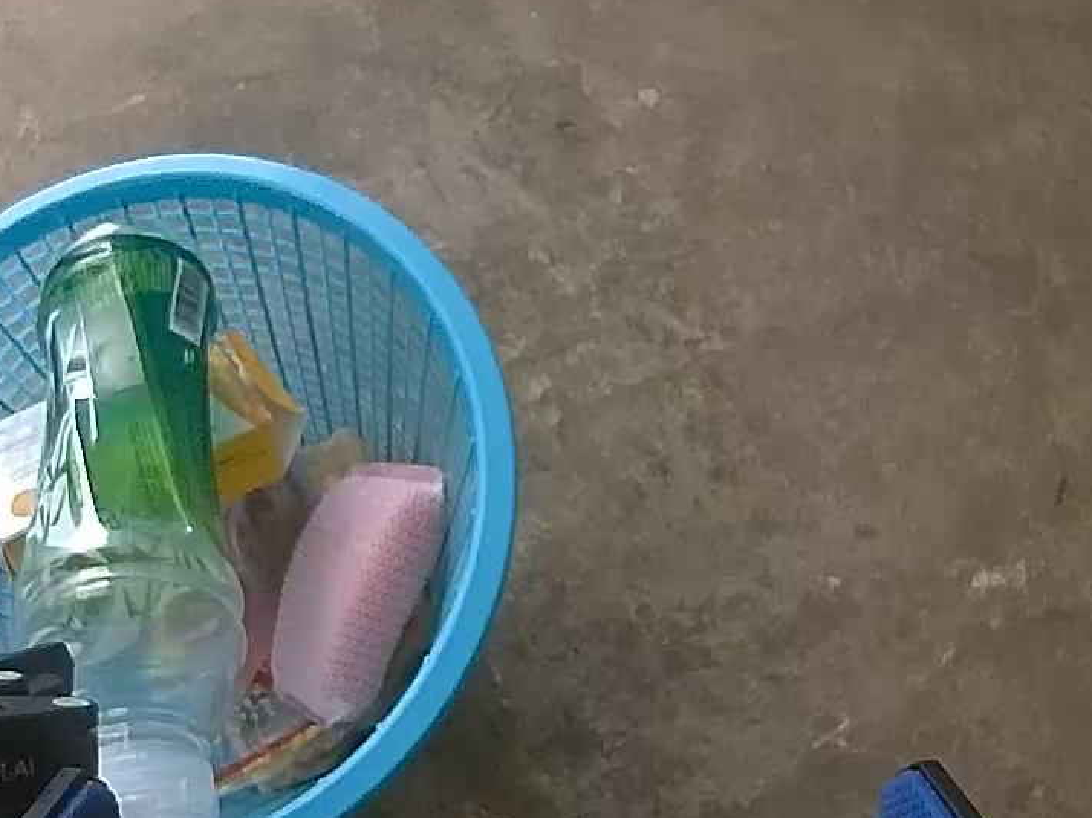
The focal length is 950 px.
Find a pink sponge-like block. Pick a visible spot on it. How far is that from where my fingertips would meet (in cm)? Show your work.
Where the fingertips would meet: pixel (501, 791), depth ≈ 12.9 cm
Pink sponge-like block: pixel (372, 542), depth ≈ 35.3 cm
Forward = object depth − fingertip depth = 35.3 − 12.9 = 22.4 cm
Right of the fingertips ≈ -4.6 cm
Down from the fingertips ≈ -3.2 cm
Total distance = √(forward² + right² + down²) = √(22.4² + (-4.6)² + (-3.2)²) = 23.1 cm
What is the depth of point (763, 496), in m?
0.50
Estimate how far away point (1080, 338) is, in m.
0.54
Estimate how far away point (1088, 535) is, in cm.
49.8
